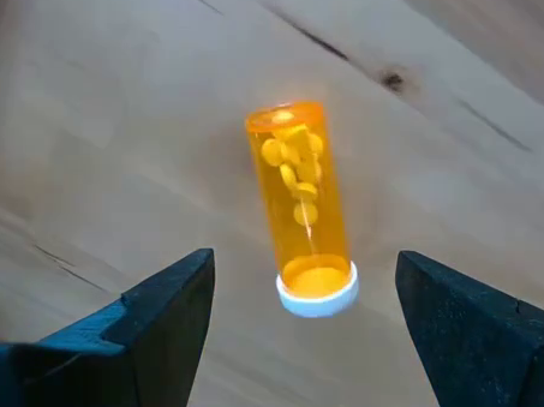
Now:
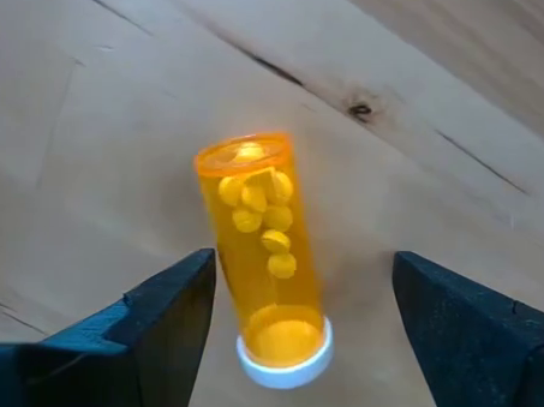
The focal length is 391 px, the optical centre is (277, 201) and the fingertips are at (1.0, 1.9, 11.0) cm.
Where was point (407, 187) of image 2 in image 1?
[429, 148]
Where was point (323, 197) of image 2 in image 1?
[357, 156]
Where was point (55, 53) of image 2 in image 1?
[136, 28]
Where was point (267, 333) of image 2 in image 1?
[300, 275]
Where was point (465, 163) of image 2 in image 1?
[478, 126]
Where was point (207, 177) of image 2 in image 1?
[253, 132]
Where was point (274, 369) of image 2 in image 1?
[306, 299]
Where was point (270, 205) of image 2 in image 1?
[303, 161]
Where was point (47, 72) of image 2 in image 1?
[126, 45]
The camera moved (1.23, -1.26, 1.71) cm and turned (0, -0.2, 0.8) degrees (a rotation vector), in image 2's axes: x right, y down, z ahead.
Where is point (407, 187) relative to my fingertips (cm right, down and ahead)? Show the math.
In image 1: (429, 148)
Lens distortion: small
With the camera's turn undone = (429, 148) rotated by (0, 0.2, -0.8) degrees = (430, 146)
Parallax in y = 146 − 187 = -41 px
Pixels from centre = 146 − 201 = -55 px
Depth = (focal length × move down − pixels from centre × move ahead) ÷ parallax = (391 × (-1.26) − (-55) × 1.71) ÷ (-41) = (-492.66 − (-94.05)) ÷ (-41) = -398.61 ÷ (-41) = 9.7 cm
Right of the camera = (x − centre x) × depth ÷ focal length = (407 − 277) × 9.7 ÷ 391 = 3.2 cm
Down from the camera = (y − centre y) × depth ÷ focal length = (187 − 201) × 9.7 ÷ 391 = -0.3 cm
Offset = (right, down, depth) − fingertips = (3.2, -0.3, 9.7) − (1.0, 1.9, 11.0) = (2.2, -2.2, -1.3) cm
Between the fingers? no
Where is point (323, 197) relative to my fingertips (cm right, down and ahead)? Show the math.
In image 1: (357, 156)
Lens distortion: small
With the camera's turn undone = (357, 156) rotated by (0, 0.2, -0.8) degrees = (358, 155)
Parallax in y = 155 − 197 = -42 px
Pixels from centre = 155 − 201 = -46 px
Depth = (focal length × move down − pixels from centre × move ahead) ÷ parallax = (391 × (-1.26) − (-46) × 1.71) ÷ (-42) = (-492.66 − (-78.66)) ÷ (-42) = -414 ÷ (-42) = 9.9 cm
Right of the camera = (x − centre x) × depth ÷ focal length = (323 − 277) × 9.9 ÷ 391 = 1.2 cm
Down from the camera = (y − centre y) × depth ÷ focal length = (197 − 201) × 9.9 ÷ 391 = -0.1 cm
Offset = (right, down, depth) − fingertips = (1.2, -0.1, 9.9) − (1.0, 1.9, 11.0) = (0.2, -2.0, -1.1) cm
Between the fingers? no
